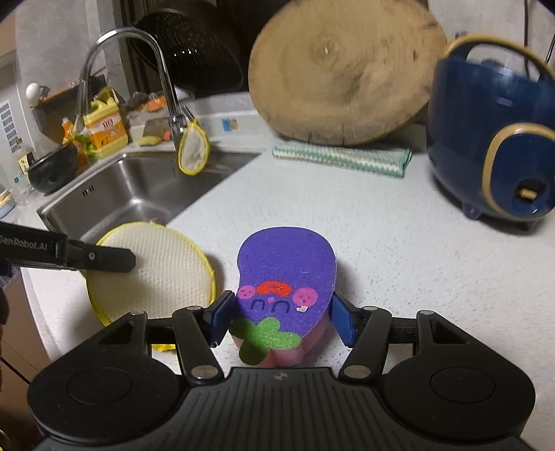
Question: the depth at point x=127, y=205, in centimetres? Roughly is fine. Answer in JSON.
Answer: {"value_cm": 83}

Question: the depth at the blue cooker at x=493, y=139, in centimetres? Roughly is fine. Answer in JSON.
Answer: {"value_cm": 17}

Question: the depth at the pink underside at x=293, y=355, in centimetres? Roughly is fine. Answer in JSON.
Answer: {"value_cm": 11}

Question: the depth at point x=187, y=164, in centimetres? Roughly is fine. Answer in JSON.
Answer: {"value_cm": 55}

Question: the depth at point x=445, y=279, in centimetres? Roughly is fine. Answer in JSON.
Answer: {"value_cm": 20}

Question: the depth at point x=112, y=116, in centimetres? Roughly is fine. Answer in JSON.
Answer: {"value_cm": 75}

